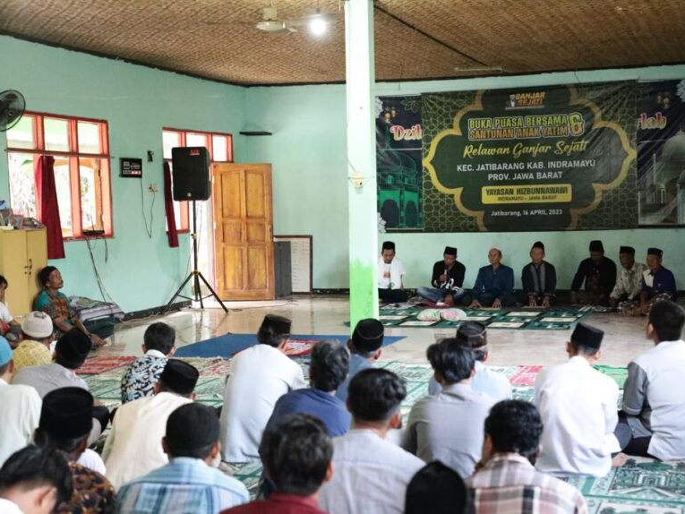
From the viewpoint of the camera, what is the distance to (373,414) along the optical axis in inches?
110

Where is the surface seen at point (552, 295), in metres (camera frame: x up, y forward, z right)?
(-0.47, 11.24, 2.58)

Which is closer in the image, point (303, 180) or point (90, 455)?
point (90, 455)

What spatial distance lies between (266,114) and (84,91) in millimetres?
3764

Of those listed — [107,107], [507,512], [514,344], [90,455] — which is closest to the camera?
[507,512]

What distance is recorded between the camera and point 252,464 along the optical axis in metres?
4.67

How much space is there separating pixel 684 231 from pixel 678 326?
24.7 feet

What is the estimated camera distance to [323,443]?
85.9 inches

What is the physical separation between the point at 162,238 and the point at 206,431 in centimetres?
876

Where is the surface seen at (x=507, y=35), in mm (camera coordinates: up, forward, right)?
(2267, 9350, 1686)

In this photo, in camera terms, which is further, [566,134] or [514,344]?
[566,134]

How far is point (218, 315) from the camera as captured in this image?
10.8 meters

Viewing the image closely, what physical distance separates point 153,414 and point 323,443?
1601 millimetres

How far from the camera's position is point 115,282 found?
10.2 meters

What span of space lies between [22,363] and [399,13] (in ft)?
15.9

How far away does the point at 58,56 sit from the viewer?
9.31m

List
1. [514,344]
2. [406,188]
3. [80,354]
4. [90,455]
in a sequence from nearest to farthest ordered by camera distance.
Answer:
[90,455], [80,354], [514,344], [406,188]

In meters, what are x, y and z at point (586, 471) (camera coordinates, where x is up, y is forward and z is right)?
(-1.00, 4.26, 1.14)

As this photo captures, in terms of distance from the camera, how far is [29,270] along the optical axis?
8531 millimetres

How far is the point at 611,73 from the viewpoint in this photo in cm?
1165

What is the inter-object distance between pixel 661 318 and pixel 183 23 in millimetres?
5643

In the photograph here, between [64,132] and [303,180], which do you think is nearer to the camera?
[64,132]

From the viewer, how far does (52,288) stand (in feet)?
28.3
